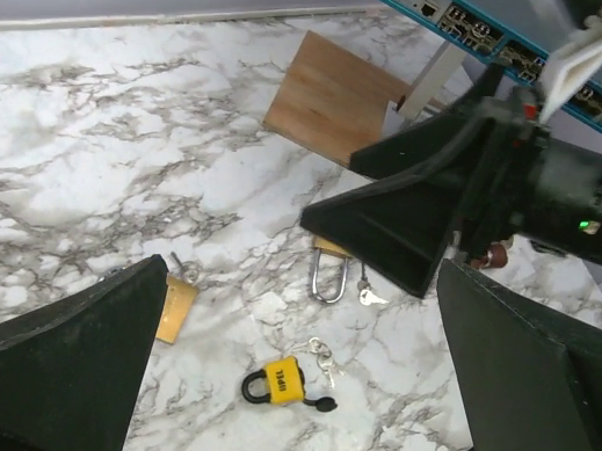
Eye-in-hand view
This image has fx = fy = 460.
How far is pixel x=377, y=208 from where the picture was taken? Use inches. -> 9.0 in
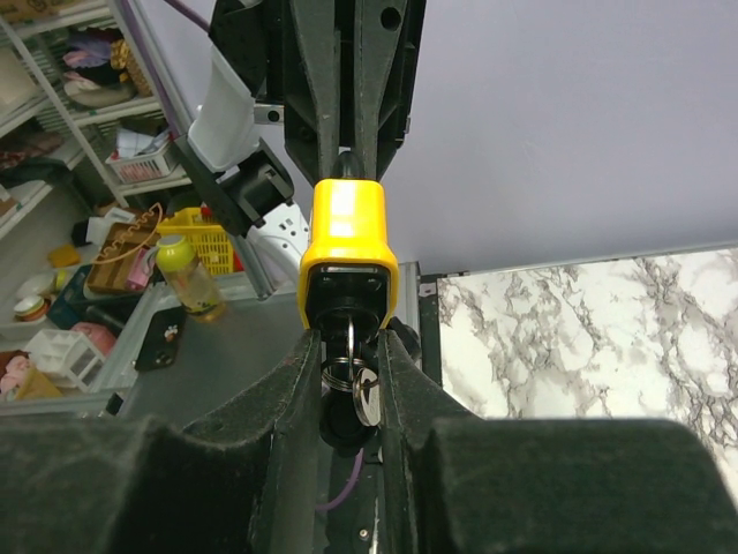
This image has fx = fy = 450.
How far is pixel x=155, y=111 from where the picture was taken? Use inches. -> 83.6 in
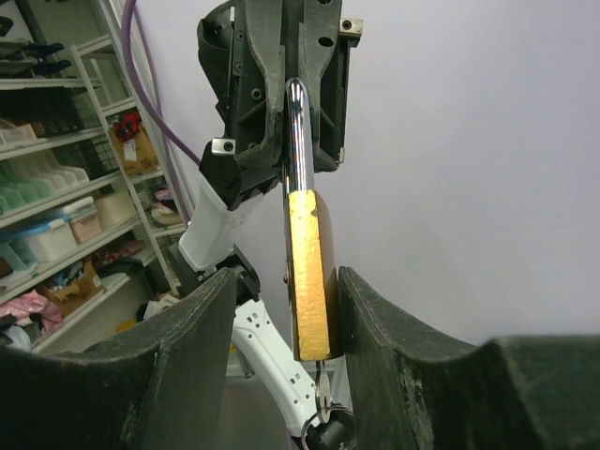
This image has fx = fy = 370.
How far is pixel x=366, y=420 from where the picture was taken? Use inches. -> 3.4 in
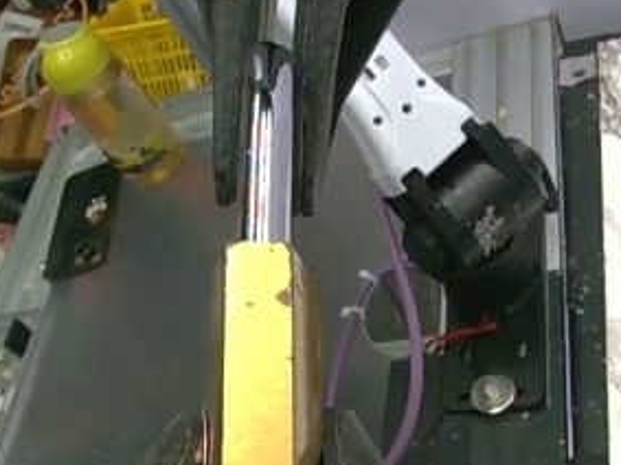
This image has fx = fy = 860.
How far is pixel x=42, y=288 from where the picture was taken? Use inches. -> 34.1 in
